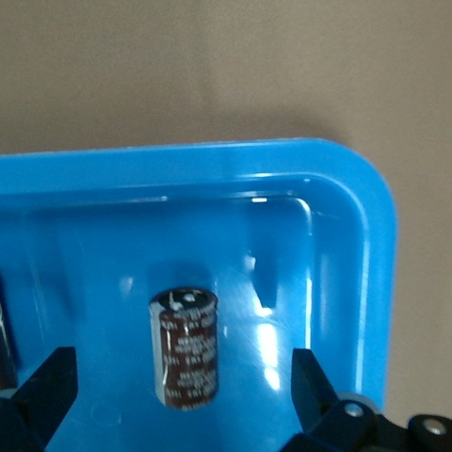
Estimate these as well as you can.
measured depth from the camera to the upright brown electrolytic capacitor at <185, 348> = 150 millimeters
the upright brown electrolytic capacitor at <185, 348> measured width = 28 millimeters
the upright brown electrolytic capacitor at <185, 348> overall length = 53 millimeters
